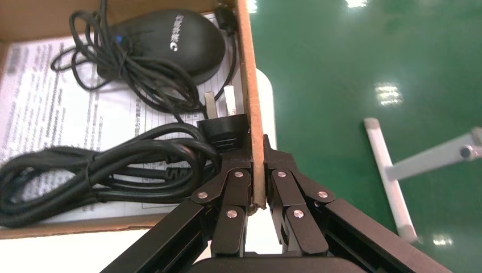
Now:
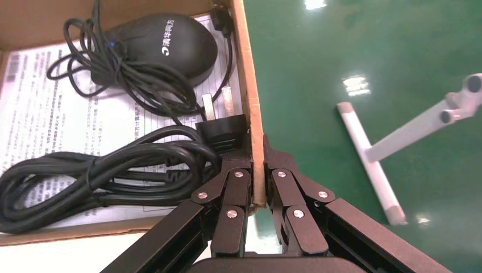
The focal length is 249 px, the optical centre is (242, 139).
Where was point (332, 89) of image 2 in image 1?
[361, 104]
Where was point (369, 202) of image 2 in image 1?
[383, 219]
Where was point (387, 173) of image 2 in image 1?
[405, 192]
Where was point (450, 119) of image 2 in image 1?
[469, 156]
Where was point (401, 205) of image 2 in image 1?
[413, 225]
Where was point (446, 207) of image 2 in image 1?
[462, 234]
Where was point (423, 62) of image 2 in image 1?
[460, 85]
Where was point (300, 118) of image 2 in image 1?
[326, 129]
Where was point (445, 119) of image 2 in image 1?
[465, 156]
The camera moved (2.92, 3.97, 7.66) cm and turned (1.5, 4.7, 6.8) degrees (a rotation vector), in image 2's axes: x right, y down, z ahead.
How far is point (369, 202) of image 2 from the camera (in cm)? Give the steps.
Match in image 1: (383, 219)
Lens distortion: small
Corrected for the turn = (383, 219) rotated by (-1.5, -4.7, -6.8) degrees = (367, 207)
Disparity in y = 207 - 202 = 5 px, too small to triangulate
Depth by eye: about 109.2 cm
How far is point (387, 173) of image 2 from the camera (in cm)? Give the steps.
Match in image 1: (405, 192)
Lens distortion: small
Corrected for the turn = (405, 192) rotated by (-1.5, -4.7, -6.8) degrees = (383, 178)
Disparity in y = 178 - 173 = 5 px, too small to triangulate
Depth by eye: about 113.2 cm
